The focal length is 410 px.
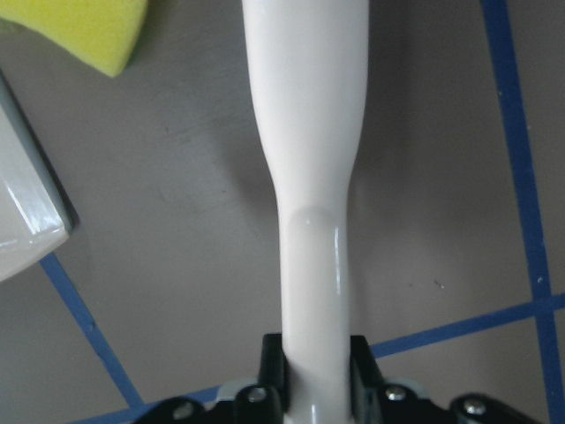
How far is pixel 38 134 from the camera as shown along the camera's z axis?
0.626 feet

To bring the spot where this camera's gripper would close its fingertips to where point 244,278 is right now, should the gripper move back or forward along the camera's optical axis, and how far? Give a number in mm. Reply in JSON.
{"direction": "forward", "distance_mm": 55}

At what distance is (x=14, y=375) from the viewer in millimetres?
241

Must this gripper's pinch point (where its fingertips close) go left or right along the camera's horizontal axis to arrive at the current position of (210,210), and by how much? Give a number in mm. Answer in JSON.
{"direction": "left", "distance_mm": 49}

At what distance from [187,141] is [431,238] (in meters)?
0.128

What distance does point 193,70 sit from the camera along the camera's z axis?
0.179 metres

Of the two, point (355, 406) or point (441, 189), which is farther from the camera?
point (441, 189)

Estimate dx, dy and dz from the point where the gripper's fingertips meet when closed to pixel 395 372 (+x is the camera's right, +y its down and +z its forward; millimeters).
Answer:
(51, 33, 73)

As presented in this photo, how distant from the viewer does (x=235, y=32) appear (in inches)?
6.81

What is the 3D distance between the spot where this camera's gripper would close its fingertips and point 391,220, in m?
0.080

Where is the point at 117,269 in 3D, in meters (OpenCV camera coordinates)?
(-0.089, 0.032, 0.215)

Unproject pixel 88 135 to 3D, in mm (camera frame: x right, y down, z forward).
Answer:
(-93, -34, 190)

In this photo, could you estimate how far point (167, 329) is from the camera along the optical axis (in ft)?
0.745

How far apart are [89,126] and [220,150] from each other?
0.061 metres

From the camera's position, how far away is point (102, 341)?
231 millimetres

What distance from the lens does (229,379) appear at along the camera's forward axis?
0.779ft

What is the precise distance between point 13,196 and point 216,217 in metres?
0.100

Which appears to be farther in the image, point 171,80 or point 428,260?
point 428,260

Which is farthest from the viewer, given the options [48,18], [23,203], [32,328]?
[32,328]

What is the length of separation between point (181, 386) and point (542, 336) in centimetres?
20.6

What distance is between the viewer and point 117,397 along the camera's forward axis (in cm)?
24.5

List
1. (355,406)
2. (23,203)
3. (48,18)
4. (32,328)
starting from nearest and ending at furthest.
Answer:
(355,406), (48,18), (23,203), (32,328)

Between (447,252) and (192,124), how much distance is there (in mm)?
140

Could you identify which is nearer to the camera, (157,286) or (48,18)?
(48,18)

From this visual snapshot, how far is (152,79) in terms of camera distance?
18.0 centimetres

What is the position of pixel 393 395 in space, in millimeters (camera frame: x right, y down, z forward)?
(29, 51, 111)

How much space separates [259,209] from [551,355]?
0.598ft
